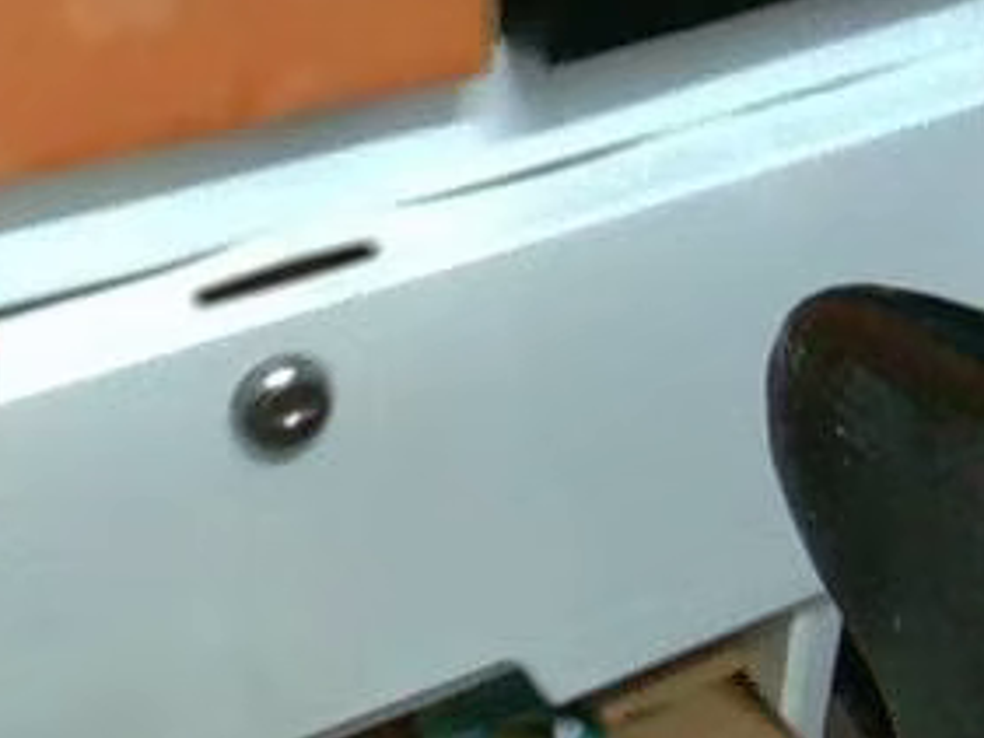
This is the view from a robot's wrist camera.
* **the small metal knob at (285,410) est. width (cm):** 2.4
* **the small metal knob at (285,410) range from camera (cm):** 31.1
